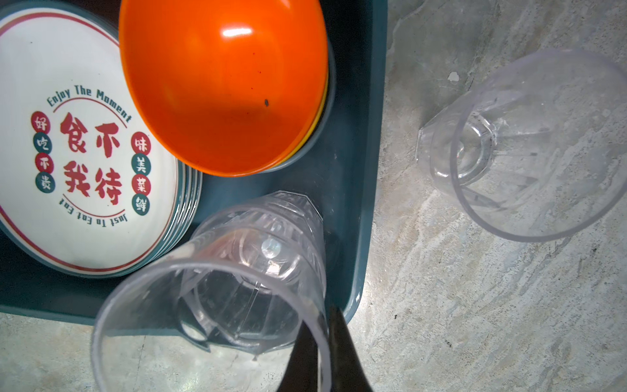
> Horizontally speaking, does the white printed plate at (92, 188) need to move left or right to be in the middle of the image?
right
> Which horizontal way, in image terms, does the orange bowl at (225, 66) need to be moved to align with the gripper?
right
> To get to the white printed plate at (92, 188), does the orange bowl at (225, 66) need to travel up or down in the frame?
down
